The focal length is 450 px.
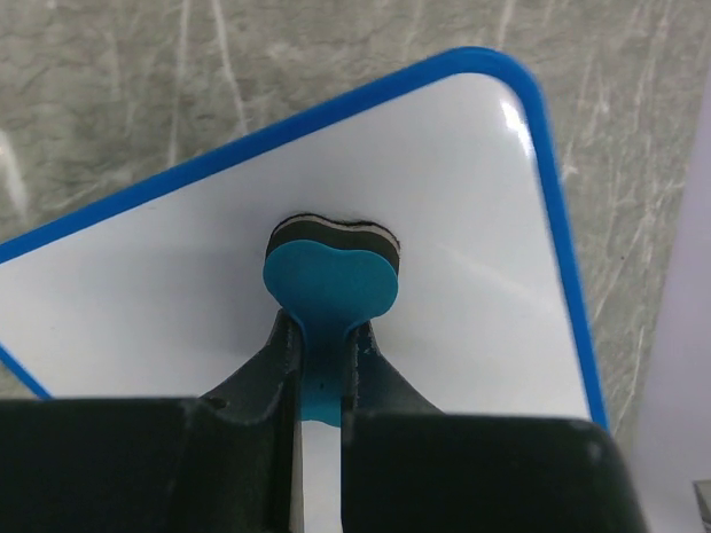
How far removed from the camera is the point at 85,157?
186 mm

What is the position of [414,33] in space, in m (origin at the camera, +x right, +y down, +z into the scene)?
(0.035, -0.137, 0.264)

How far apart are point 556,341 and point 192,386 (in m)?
0.14

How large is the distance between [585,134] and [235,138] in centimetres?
31.3

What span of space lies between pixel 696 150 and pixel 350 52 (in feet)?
1.62

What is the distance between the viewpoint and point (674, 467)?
0.63m

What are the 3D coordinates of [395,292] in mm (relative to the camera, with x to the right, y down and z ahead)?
(10, 7, 119)

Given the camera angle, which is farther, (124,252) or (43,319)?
(43,319)

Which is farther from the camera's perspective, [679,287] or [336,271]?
[679,287]

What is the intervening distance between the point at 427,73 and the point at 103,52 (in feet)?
0.48

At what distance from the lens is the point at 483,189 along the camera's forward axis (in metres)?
0.13

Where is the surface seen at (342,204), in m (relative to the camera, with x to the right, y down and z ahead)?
(-0.004, -0.018, 0.129)

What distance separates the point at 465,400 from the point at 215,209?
117 millimetres

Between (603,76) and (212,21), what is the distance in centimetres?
33.7

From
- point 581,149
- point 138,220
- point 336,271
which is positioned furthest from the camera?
point 581,149

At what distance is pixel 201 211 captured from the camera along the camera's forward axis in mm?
135

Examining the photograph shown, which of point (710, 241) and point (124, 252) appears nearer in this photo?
point (124, 252)

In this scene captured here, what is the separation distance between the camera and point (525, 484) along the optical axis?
0.03 metres

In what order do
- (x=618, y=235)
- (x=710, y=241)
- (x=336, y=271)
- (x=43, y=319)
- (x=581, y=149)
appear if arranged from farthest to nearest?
(x=710, y=241), (x=618, y=235), (x=581, y=149), (x=43, y=319), (x=336, y=271)

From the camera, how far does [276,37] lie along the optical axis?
22.0 centimetres

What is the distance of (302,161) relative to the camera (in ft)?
0.40

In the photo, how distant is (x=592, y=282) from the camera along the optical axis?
456 mm

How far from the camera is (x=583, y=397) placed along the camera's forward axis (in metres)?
0.17
